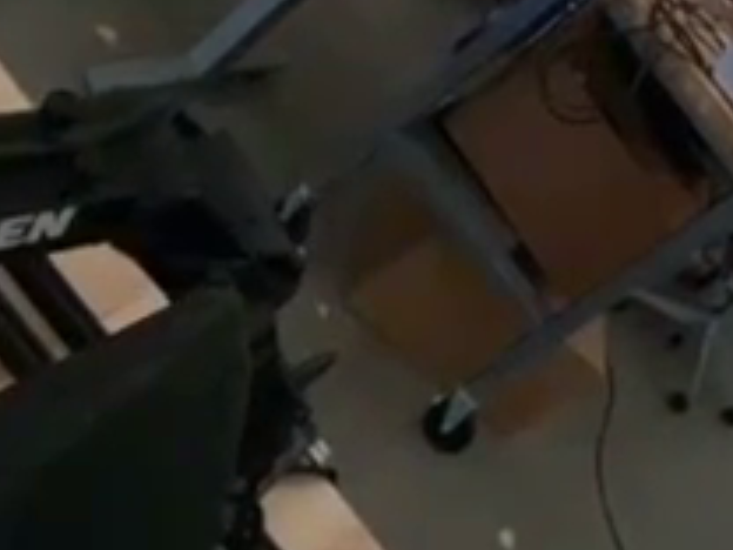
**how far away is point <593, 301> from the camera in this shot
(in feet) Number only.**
8.4

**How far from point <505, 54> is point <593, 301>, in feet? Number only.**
2.0

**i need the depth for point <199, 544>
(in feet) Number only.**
0.3

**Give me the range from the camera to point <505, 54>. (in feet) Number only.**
7.9

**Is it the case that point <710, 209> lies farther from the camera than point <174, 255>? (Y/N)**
Y

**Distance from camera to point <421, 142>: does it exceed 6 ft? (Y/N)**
Y

